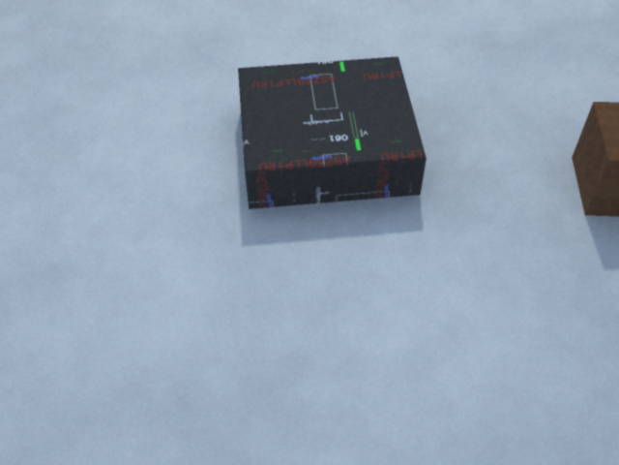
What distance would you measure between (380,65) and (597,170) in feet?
0.397

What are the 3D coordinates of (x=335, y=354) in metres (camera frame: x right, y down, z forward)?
(0.011, 0.051, 0.315)

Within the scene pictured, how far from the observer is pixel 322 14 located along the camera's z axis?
462 mm

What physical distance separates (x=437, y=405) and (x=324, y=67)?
18.4cm

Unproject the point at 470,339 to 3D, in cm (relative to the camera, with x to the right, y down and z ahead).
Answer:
(6.9, 4.6, 31.9)

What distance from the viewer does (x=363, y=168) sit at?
349 millimetres

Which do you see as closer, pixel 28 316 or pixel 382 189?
pixel 28 316

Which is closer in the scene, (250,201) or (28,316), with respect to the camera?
(28,316)

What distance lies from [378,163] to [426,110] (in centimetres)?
7.6

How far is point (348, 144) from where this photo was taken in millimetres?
353

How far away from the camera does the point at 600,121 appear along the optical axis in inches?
13.62

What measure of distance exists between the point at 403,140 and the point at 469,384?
11.8cm

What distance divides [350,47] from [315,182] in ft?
0.408

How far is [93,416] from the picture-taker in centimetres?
29.8

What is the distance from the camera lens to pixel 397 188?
0.363 metres

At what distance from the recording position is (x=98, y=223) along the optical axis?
360mm

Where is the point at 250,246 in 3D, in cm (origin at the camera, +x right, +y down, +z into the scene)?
(-2.8, 0.7, 35.0)

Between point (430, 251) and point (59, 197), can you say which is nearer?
point (430, 251)

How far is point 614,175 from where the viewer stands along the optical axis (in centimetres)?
33.8

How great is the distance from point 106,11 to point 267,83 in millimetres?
149

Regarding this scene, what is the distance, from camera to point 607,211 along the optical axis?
0.357 meters
